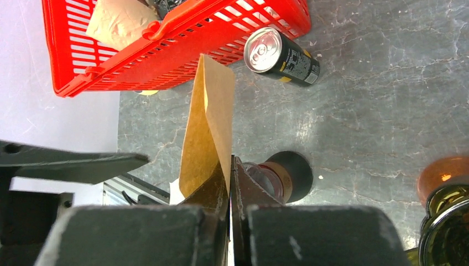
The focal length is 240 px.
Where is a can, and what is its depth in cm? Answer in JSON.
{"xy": [277, 59], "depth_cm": 28.1}
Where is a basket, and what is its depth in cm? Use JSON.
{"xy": [207, 27], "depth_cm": 29.3}
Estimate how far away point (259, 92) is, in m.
0.46
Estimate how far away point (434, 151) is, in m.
0.32
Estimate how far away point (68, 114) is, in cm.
68.8
